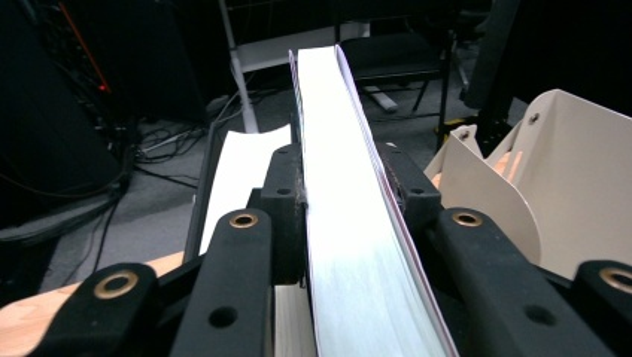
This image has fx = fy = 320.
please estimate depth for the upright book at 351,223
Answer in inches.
approximately 3.1 in
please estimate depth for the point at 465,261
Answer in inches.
approximately 2.4 in
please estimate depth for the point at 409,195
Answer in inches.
approximately 3.1 in
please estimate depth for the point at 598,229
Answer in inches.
approximately 9.5 in
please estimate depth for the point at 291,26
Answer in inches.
approximately 70.6 in
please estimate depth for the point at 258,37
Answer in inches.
approximately 70.6 in
